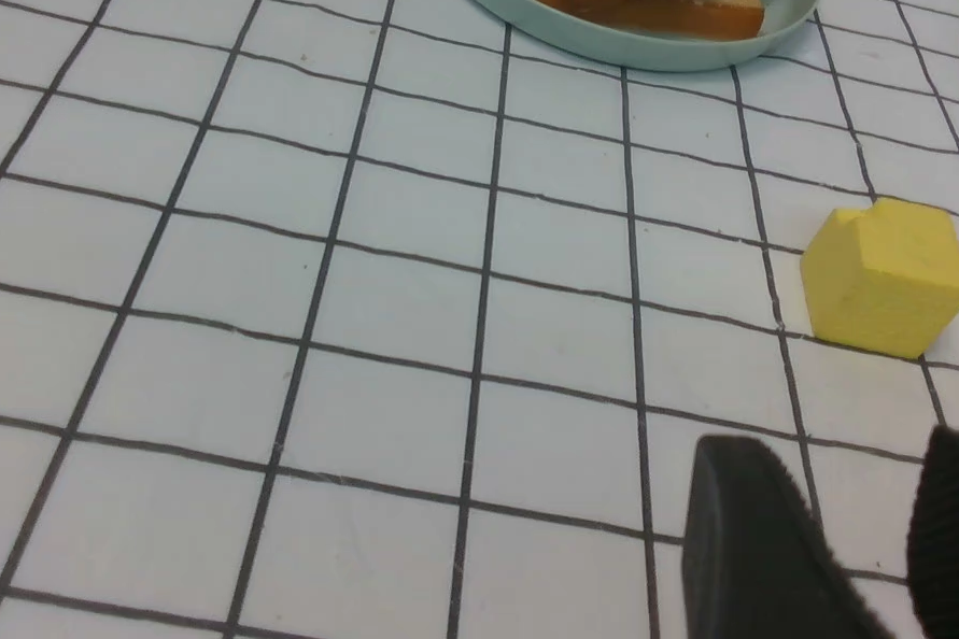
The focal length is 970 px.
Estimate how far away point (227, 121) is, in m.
0.316
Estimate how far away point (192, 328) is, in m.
0.258
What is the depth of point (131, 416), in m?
0.237
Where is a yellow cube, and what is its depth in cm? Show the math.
Pixel: (885, 279)
Endpoints: (870, 350), (903, 200)
Span in the image = sqrt((903 - 870)^2 + (350 - 200)^2) = 154 px
Actual span ≈ 4.9 cm
Distance from the camera = focal length * actual span / span in the image = 970 * 4.9 / 154 = 30.9 cm
